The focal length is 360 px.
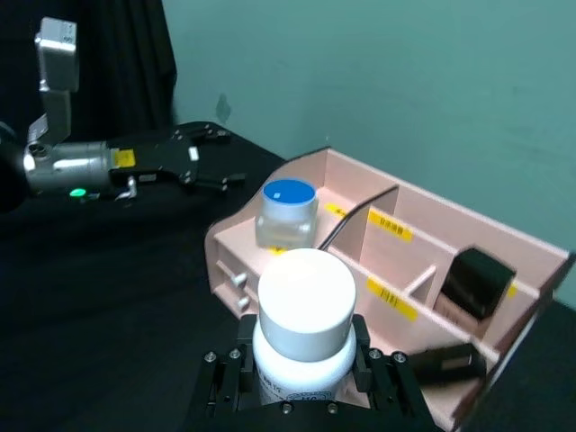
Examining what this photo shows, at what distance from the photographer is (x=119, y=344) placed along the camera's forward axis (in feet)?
1.182

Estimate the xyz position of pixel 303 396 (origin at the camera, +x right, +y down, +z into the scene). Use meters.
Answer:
(0.007, 0.067, 0.131)

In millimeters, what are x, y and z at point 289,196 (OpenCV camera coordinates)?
(3, -19, 343)

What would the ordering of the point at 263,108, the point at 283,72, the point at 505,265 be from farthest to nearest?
the point at 263,108
the point at 283,72
the point at 505,265

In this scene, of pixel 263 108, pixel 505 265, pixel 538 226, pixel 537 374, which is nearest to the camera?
pixel 505 265

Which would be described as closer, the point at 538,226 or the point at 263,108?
the point at 538,226

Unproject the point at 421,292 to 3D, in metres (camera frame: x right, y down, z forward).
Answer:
(0.123, 0.069, 0.319)

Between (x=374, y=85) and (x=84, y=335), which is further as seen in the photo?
(x=374, y=85)

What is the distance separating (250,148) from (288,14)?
27.4cm

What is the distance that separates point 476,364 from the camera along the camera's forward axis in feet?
0.753

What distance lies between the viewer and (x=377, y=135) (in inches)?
21.90

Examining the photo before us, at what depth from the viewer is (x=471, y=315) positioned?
267 millimetres

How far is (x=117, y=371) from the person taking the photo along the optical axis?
0.336m

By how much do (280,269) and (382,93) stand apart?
461 millimetres

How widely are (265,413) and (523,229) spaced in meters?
0.458

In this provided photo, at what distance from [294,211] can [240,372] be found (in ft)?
0.692

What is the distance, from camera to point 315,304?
0.399ft

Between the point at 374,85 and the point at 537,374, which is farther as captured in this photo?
the point at 374,85

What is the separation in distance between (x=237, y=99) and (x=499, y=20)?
543 millimetres

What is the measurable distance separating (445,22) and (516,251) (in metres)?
0.287

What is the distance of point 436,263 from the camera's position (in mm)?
320

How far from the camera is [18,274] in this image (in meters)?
0.437

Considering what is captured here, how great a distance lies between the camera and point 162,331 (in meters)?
0.374
